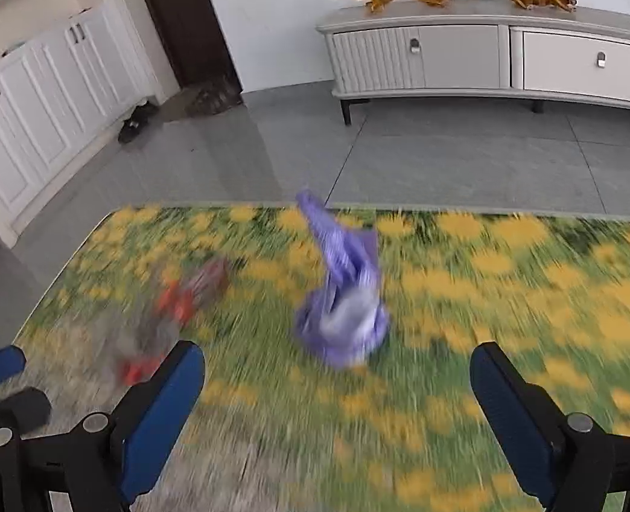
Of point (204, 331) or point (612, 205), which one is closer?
point (204, 331)

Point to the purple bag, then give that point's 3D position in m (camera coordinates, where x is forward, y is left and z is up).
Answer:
(343, 297), at (0.171, -0.013, -0.019)

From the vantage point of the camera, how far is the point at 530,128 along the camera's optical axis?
3.510 feet

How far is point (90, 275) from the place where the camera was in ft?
1.08

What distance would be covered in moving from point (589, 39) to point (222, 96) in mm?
1691

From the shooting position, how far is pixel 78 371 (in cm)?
24.4

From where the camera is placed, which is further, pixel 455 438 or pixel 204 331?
pixel 204 331

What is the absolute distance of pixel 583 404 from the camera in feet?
0.45

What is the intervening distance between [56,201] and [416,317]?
2281 mm

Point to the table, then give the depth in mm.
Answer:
(585, 308), 173 mm

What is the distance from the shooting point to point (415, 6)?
103.5cm

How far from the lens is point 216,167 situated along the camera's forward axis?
141.5cm

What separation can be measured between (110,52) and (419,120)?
2153 mm

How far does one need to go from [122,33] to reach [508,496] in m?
2.89

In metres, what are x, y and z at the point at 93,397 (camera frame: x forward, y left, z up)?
(0.223, 0.164, -0.104)

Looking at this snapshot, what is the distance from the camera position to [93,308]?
293 millimetres

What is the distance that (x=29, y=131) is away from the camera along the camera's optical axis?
1.61 m

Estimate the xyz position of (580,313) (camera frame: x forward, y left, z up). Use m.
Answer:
(0.172, -0.152, -0.034)

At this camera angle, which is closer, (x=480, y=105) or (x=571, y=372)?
(x=571, y=372)
